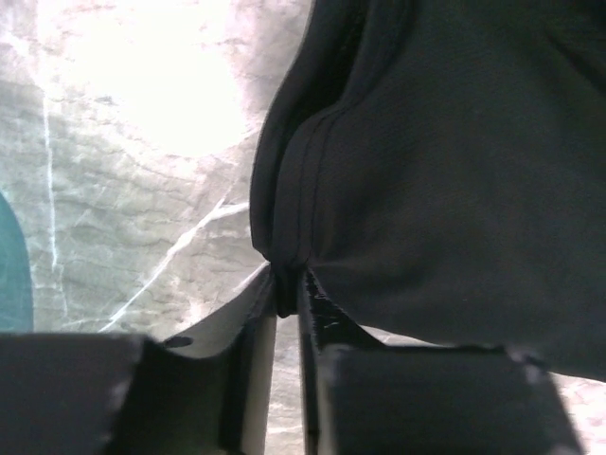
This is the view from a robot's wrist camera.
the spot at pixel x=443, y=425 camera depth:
2.9 cm.
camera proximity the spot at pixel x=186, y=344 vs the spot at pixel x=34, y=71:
The spot at pixel x=186, y=344.
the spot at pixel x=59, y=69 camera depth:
10.9 cm.
